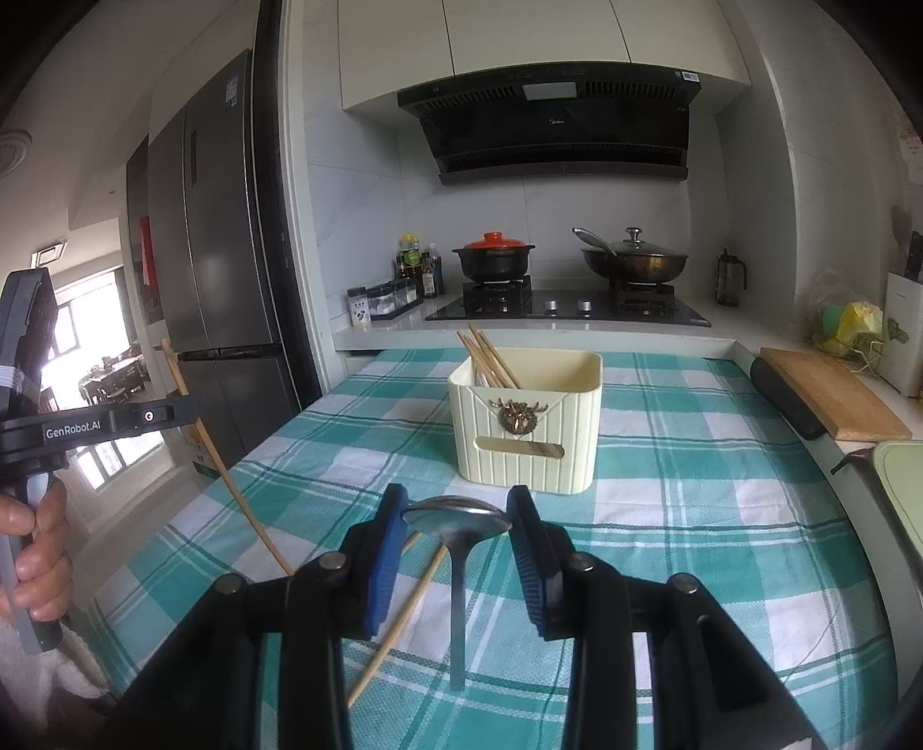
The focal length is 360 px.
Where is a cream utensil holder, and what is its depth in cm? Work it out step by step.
Location: (536, 433)
Edge pixels: (453, 416), (598, 423)
Apparent span = √((598 − 453)² + (423 − 416)²) = 145 px
True span ≈ 15.1 cm
Depth = focal length × true span / apparent span = 360 × 15.1 / 145 = 37.5 cm
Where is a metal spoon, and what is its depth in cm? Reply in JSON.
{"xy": [460, 522], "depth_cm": 10.5}
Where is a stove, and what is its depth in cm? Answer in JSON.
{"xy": [636, 303], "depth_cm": 85.4}
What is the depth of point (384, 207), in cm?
113.2
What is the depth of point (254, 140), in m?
0.672
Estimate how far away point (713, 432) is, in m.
0.417
